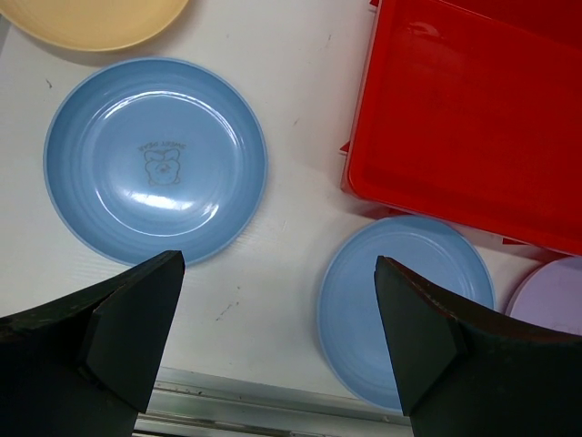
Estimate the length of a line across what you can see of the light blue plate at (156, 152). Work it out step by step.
Physical size ≈ 19.8 cm
Opposite edges: (44, 164), (266, 157)
Apparent size = √((266 - 44)² + (164 - 157)²) = 222 px
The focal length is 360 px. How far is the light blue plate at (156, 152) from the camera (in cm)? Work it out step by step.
Depth = focal length × physical size / apparent size = 360 × 19.8 / 222 = 32.1 cm
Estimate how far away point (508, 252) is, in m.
0.417
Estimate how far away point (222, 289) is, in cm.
35.6
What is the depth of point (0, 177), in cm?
32.7
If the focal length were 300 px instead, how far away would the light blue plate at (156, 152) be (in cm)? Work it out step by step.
Depth = focal length × physical size / apparent size = 300 × 19.8 / 222 = 26.8 cm
